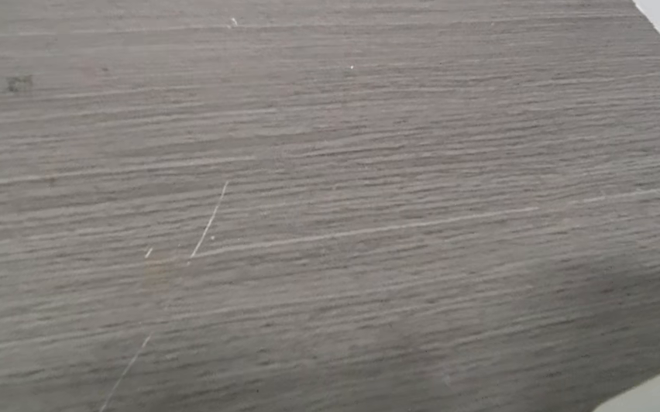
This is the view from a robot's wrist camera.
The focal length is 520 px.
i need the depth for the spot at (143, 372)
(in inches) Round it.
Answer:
About 6 in.
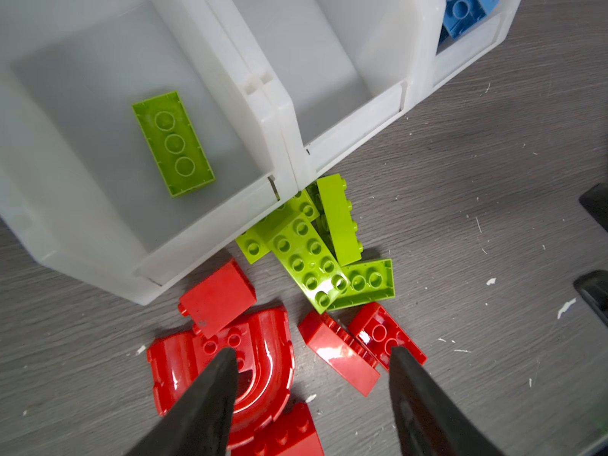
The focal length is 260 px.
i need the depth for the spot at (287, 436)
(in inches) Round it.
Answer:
About 7 in.
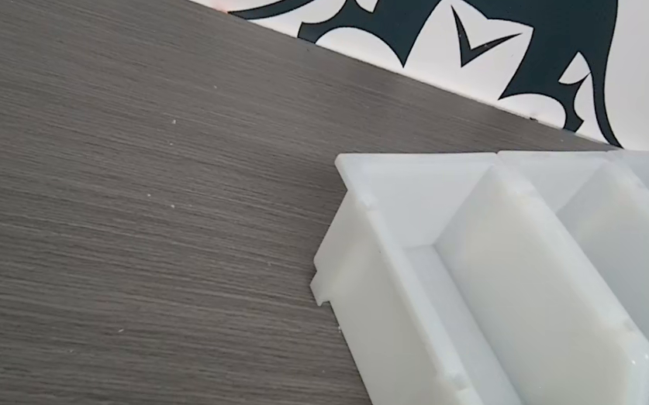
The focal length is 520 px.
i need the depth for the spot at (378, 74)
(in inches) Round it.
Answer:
About 20 in.
